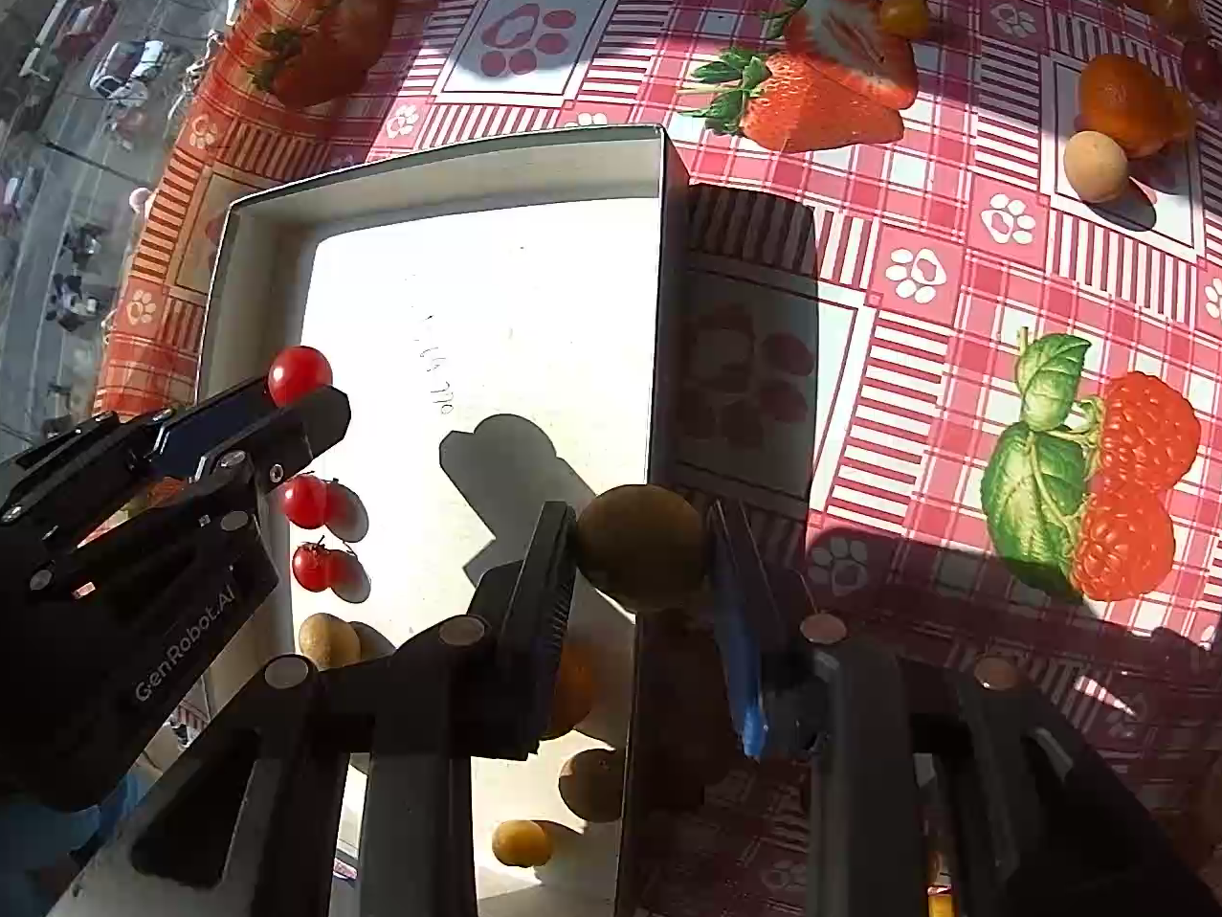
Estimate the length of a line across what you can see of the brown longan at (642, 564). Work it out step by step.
Actual size ≈ 2.5 cm
Endpoints: (642, 484), (642, 610)
Apparent size = 610 - 484 = 126 px
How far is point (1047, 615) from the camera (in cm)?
14.1
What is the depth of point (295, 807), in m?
0.04
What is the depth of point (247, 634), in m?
0.22
